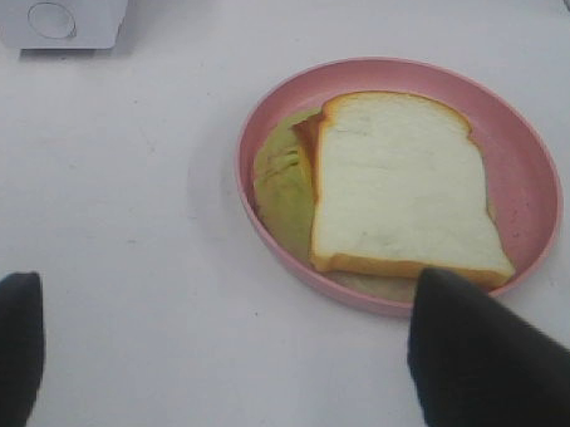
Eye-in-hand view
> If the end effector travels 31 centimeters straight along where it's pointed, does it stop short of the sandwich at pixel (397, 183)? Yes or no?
no
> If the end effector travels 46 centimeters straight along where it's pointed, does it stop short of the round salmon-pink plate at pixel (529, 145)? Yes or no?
no
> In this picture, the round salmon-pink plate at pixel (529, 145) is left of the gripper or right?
right
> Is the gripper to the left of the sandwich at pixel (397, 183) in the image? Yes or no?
yes
